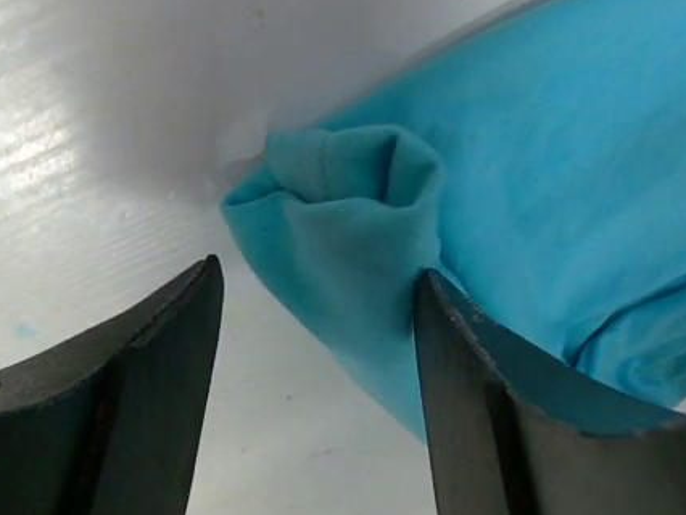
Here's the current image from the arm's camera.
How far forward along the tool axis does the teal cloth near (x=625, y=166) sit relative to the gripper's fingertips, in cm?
5.1
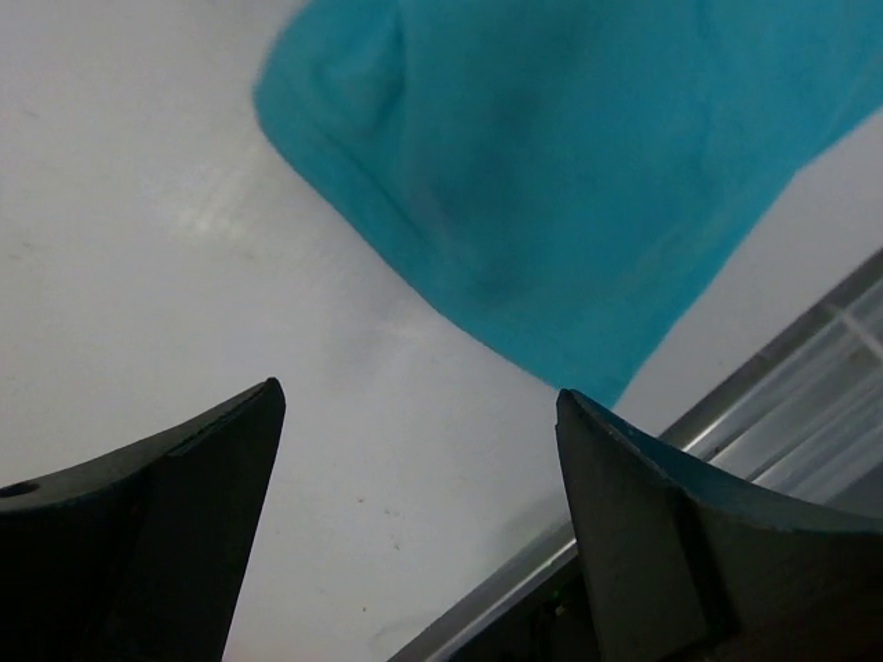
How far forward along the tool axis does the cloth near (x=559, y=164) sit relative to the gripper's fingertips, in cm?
10.1
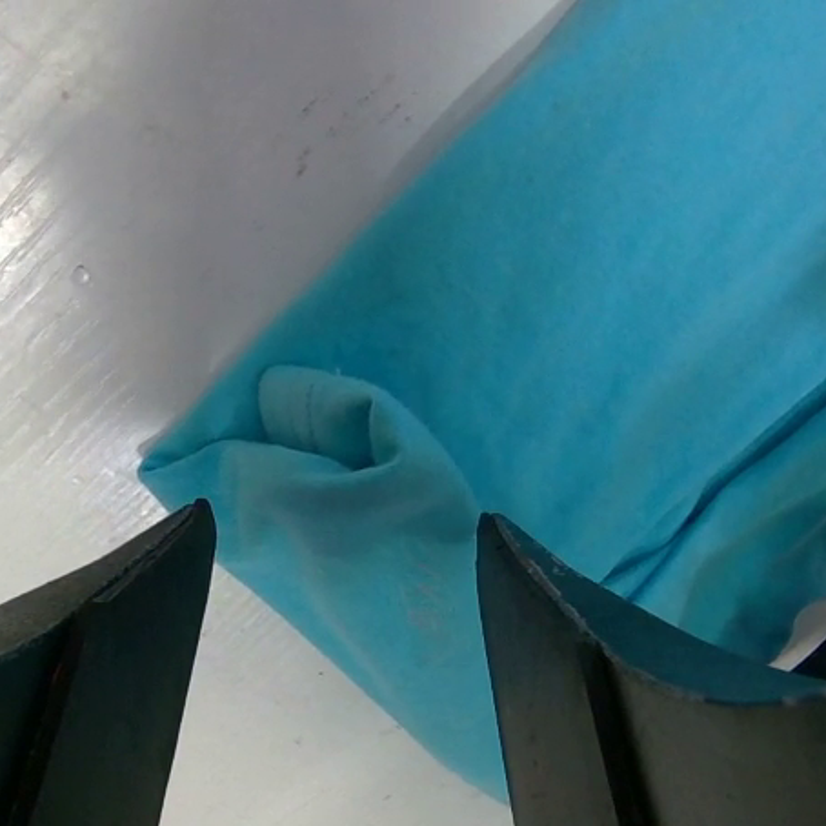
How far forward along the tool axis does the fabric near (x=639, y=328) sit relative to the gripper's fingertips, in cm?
5.5
